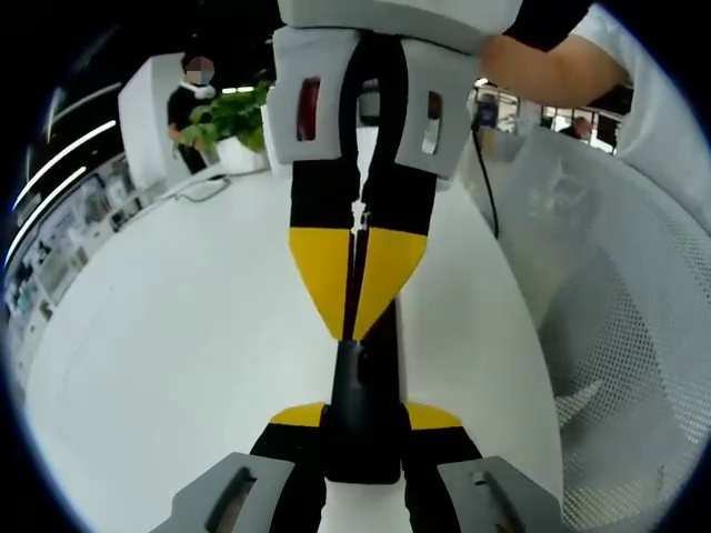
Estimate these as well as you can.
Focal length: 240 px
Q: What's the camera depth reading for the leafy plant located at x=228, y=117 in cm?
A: 41.3 cm.
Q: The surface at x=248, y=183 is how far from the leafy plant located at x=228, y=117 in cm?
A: 21.3 cm.
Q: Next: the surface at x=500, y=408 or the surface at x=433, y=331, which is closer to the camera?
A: The surface at x=500, y=408.
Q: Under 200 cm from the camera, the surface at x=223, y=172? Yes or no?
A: Yes.
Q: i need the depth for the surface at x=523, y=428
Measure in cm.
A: 9.9 cm.
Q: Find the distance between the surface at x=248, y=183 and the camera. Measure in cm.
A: 48.6 cm.
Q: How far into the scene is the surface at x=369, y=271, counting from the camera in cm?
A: 8.0 cm.
